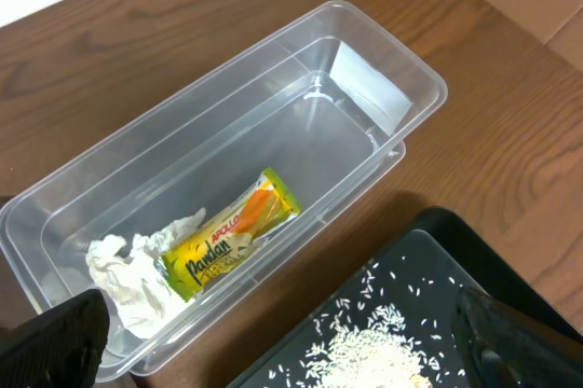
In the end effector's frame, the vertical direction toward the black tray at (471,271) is down.
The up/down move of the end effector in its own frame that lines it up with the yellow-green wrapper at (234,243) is 9.6 cm down.
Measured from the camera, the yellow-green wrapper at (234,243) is 30.7 cm away.
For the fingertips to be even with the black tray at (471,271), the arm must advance 18.6 cm.
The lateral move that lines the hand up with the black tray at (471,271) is 17.8 cm to the right.
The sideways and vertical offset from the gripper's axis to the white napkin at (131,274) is 11.3 cm to the left and 10.2 cm down.
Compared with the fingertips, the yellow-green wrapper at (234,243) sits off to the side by 3.5 cm to the left.
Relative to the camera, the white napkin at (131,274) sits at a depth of 27.5 cm.
